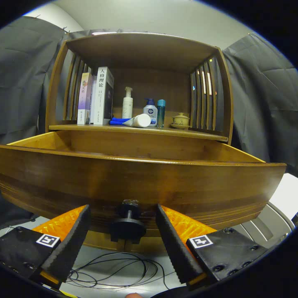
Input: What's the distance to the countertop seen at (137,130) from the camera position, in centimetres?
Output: 32.9 cm
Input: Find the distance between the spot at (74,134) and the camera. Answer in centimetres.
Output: 42.7 cm
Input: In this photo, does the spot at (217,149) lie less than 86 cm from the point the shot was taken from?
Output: yes
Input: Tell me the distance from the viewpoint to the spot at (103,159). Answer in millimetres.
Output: 130 mm
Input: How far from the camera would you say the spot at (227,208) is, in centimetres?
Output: 16.4 cm
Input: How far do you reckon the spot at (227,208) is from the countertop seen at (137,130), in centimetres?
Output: 27.3 cm
